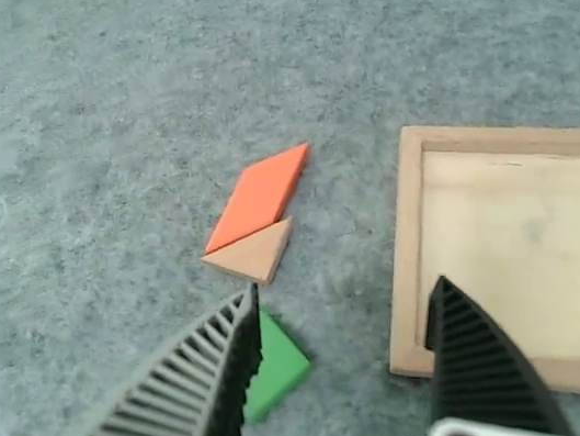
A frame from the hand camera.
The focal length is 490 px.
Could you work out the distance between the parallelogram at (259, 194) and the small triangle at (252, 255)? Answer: 30 mm.
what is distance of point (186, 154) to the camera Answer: 255 mm.
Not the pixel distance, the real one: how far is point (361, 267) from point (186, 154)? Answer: 108 mm.
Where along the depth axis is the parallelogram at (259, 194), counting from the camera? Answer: 231 mm.
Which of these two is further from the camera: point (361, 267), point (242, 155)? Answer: Point (242, 155).
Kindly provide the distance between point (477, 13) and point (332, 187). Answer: 129 mm.
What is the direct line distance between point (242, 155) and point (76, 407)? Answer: 135 mm.
